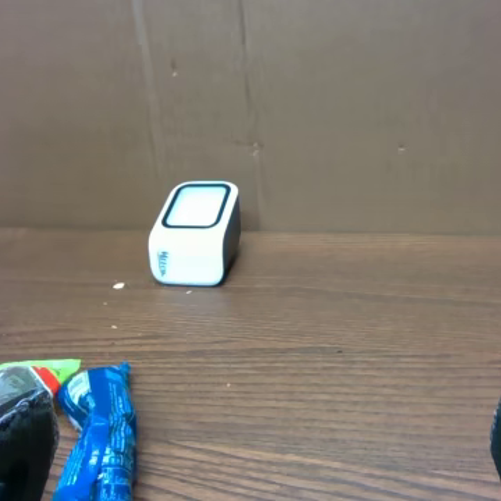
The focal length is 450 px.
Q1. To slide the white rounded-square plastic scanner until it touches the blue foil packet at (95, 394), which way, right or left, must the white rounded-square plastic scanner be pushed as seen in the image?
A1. left

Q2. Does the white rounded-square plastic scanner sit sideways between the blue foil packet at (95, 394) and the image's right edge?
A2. yes

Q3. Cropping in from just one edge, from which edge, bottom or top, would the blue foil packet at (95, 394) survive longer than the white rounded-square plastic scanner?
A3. top

